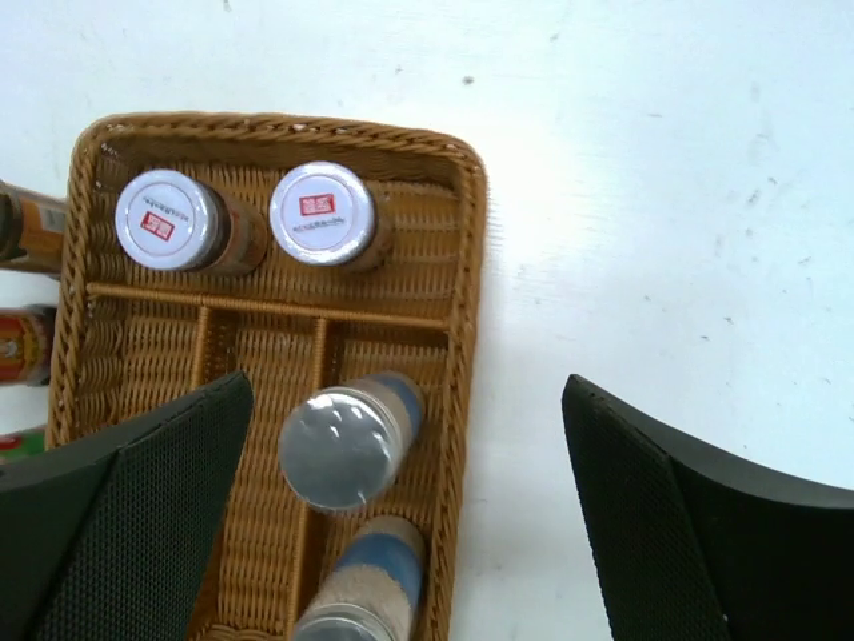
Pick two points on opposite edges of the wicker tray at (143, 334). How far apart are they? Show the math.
True size ≈ 29.1 cm
Edge pixels: (54, 361), (467, 396)
Size in pixels = √((467 − 54)² + (396 − 361)²) = 414 px
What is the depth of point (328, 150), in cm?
36.8
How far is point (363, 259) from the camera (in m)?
0.344
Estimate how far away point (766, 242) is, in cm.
38.8
